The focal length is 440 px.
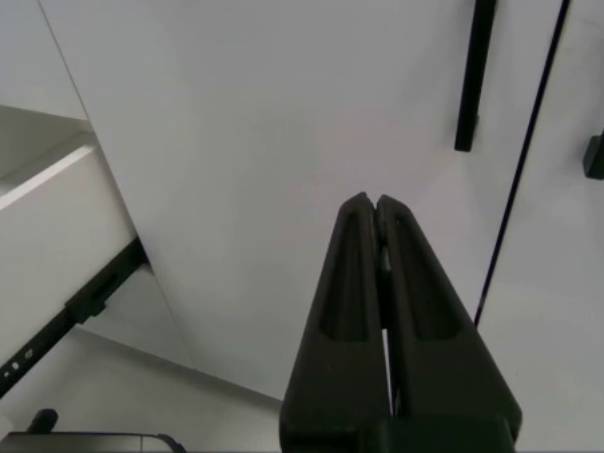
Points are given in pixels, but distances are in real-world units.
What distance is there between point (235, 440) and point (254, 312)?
323 millimetres

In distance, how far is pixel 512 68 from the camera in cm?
21.6

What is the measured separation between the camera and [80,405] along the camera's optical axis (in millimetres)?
798

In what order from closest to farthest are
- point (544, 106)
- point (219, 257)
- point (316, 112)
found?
point (544, 106) → point (316, 112) → point (219, 257)

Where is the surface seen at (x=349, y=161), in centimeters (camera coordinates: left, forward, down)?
(-3.5, 31.2, -4.6)

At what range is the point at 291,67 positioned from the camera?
292mm

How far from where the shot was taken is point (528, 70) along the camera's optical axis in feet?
0.698

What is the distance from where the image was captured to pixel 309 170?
1.112 feet

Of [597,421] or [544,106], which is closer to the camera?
[544,106]

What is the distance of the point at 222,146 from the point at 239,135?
0.024 metres

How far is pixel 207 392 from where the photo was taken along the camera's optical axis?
778mm

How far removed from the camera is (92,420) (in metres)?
0.775

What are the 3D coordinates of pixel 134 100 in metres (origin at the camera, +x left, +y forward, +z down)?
(0.140, 0.384, -0.106)

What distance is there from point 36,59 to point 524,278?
0.447 m

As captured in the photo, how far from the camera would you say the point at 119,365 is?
0.840 meters

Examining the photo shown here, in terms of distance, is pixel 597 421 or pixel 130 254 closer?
pixel 597 421

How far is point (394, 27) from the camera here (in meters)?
0.237

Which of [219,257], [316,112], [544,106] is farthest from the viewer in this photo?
[219,257]

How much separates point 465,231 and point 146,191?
0.318 meters

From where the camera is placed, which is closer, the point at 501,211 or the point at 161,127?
the point at 501,211

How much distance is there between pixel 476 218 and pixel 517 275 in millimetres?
55

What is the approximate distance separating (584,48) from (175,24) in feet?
0.860

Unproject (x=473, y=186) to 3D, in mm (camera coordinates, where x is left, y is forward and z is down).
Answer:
(-110, 269, -25)
